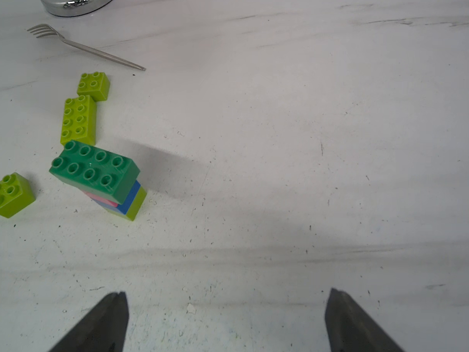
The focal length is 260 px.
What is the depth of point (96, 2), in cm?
44.9
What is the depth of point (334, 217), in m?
0.250
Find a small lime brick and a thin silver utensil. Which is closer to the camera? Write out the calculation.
Small lime brick: at (11, 194), depth ~ 26.7 cm
Thin silver utensil: at (42, 29), depth ~ 43.7 cm
Compare the depths: 26.7 < 43.7
Closer to the camera: small lime brick
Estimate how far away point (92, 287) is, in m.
0.238
